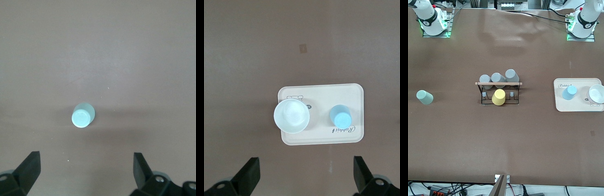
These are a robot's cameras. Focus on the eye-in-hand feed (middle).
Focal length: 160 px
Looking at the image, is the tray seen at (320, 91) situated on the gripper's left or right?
To reach the tray seen at (320, 91), the hand has to go right.

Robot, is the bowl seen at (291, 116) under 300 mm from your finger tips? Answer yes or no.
No

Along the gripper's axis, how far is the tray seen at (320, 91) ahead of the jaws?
The along-axis distance from the fingertips to the tray seen at (320, 91) works out to 412 mm.

